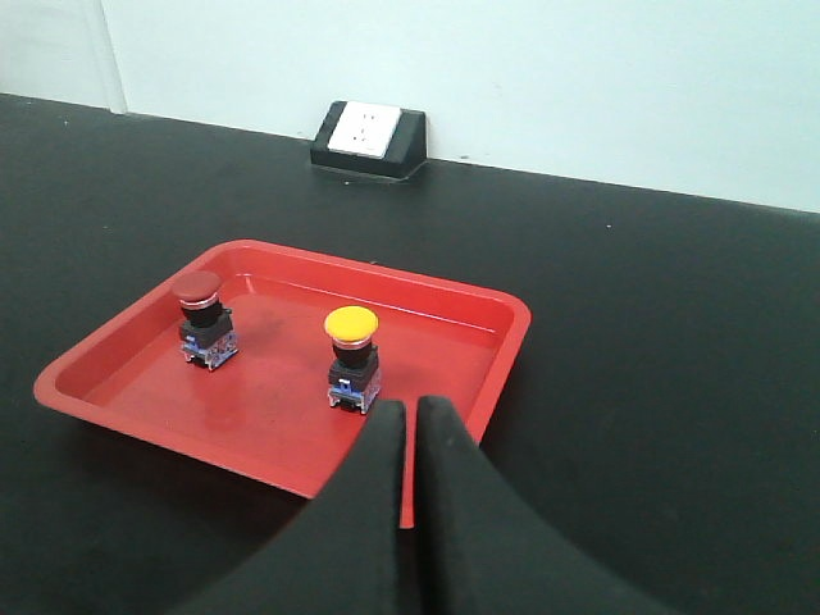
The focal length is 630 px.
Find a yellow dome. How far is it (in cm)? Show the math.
Position in the image: (351, 323)
Opposite edges: (324, 324), (377, 324)
Apparent span = 377 - 324 = 53 px
True span ≈ 3.8 cm
Depth = focal length × true span / apparent span = 630 × 3.8 / 53 = 45.2 cm
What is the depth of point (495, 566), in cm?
6.7
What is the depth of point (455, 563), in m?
0.069
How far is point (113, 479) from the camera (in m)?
0.436
